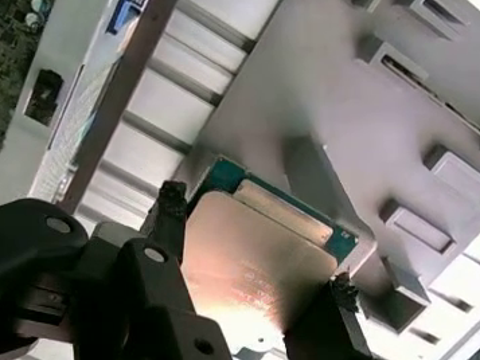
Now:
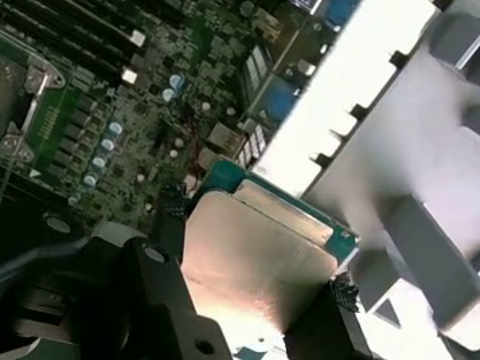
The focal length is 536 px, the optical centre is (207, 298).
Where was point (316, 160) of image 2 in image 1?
[211, 100]
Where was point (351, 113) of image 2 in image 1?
[239, 45]
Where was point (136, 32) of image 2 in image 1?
out of view
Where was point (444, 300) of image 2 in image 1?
hidden
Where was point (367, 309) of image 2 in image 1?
hidden
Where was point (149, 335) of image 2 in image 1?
on the gripper
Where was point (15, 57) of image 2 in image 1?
out of view
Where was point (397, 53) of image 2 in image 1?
out of view
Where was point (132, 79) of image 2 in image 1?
out of view
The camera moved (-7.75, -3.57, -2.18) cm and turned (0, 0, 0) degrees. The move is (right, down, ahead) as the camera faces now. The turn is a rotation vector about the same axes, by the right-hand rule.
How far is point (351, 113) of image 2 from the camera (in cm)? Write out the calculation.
Same point in image 1: (239, 45)
Lens distortion: small
Corrected for the turn = (239, 45) rotated by (0, 0, 0) degrees = (239, 45)
Shift in x = 239 − 351 = -112 px
Pixels from centre = 239 − 207 = 32 px
Depth = (focal length × move right − pixels from centre × move ahead) / shift = (536 × (-7.75) − 32 × (-2.18)) / (-112) = (-4154 − (-69.76)) / (-112) = -4084.24 / (-112) = 36.5 cm
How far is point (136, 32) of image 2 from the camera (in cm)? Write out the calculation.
Same point in image 1: out of view, so can't triangulate
Depth ≈ 29.9 cm
